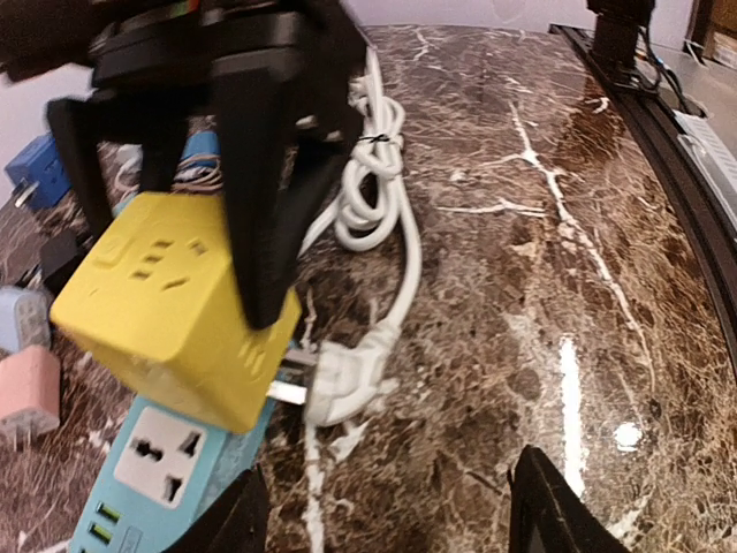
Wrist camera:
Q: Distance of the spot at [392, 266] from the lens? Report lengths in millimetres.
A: Its depth is about 216 mm.
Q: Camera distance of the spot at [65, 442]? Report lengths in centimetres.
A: It's 16.1 cm away.
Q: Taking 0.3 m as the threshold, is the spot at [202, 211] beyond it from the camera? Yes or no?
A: No.
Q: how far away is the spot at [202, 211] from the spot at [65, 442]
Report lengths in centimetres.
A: Best guess: 16.1 cm.
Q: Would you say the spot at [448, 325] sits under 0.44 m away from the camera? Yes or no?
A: Yes.
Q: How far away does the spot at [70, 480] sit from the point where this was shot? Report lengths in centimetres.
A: It's 14.7 cm away.
